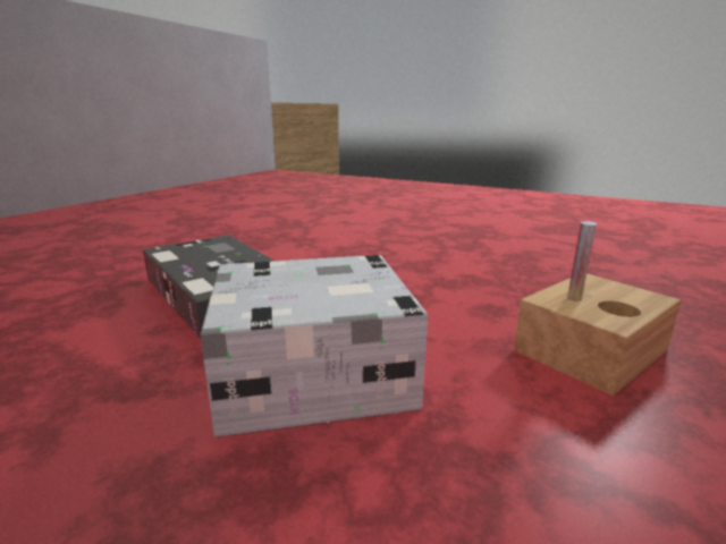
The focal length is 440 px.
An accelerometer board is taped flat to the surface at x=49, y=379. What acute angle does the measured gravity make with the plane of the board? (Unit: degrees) 90 degrees
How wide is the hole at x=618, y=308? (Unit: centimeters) 2 cm
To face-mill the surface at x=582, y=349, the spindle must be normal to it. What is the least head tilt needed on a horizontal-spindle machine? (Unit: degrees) 0 degrees
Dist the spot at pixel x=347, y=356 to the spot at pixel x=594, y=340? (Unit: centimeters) 14 cm
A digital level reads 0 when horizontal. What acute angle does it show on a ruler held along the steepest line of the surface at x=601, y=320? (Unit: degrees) 0 degrees
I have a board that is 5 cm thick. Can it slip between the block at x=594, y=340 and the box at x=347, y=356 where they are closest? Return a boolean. True
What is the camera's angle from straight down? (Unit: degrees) 70 degrees
